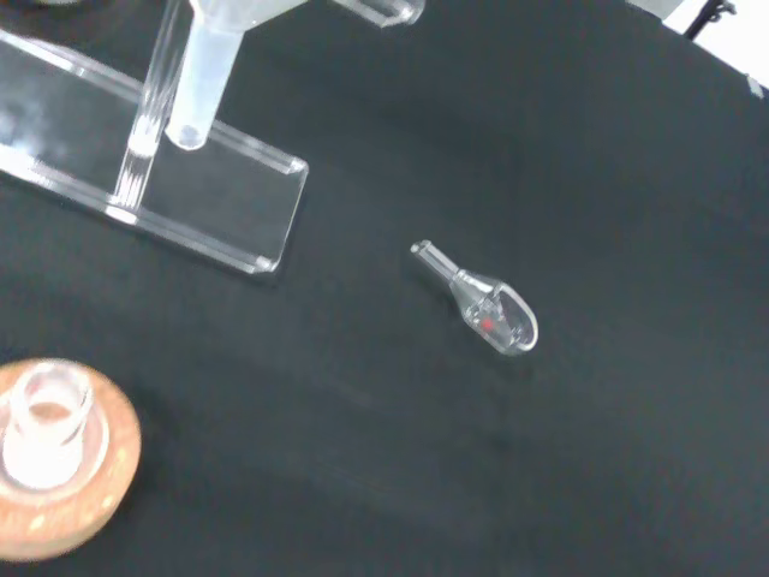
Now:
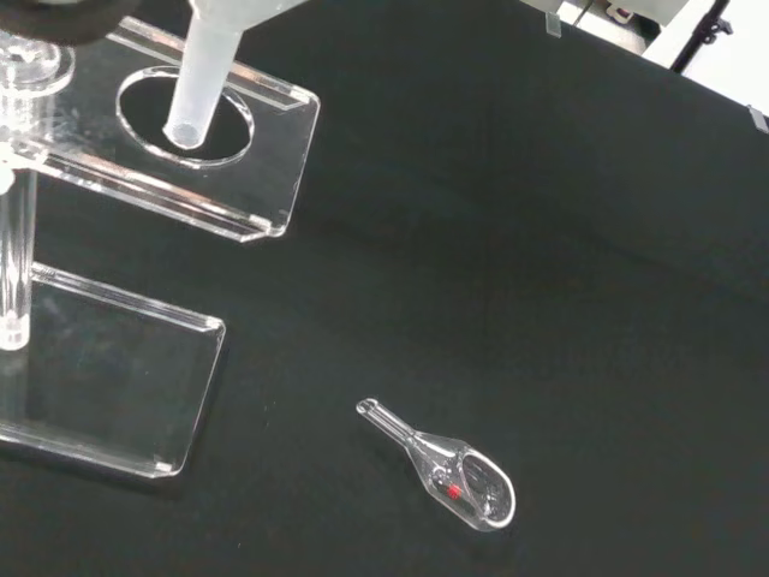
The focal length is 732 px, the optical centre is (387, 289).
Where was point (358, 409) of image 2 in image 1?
[413, 248]
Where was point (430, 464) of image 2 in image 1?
[469, 298]
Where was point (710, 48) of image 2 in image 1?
[716, 26]
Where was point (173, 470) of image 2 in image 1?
[269, 267]
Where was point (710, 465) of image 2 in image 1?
[695, 343]
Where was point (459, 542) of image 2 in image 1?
[489, 360]
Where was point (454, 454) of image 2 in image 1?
[491, 290]
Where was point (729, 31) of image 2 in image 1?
[733, 12]
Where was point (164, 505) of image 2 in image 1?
[261, 291]
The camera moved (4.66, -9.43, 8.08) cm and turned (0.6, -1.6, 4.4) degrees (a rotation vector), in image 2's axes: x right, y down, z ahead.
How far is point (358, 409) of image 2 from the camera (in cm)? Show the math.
Same point in image 1: (413, 248)
Lens distortion: small
With the camera's turn undone = (413, 248) rotated by (-0.6, 1.6, -4.4) degrees = (431, 253)
Shift in y = 253 - 409 = -156 px
Pixels from centre = 253 - 289 = -36 px
Depth = (focal length * move down - pixels from centre * move ahead) / shift = (732 * (-9.43) - (-36) * 8.08) / (-156) = (-6902.76 - (-290.88)) / (-156) = -6611.88 / (-156) = 42.4 cm
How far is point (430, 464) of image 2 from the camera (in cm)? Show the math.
Same point in image 1: (469, 298)
Lens distortion: small
With the camera's turn undone = (469, 298) rotated by (-0.6, 1.6, -4.4) degrees = (491, 299)
Shift in y = 299 - 464 = -165 px
Pixels from centre = 299 - 289 = 10 px
Depth = (focal length * move down - pixels from centre * move ahead) / shift = (732 * (-9.43) - 10 * 8.08) / (-165) = (-6902.76 - 80.8) / (-165) = -6983.56 / (-165) = 42.3 cm
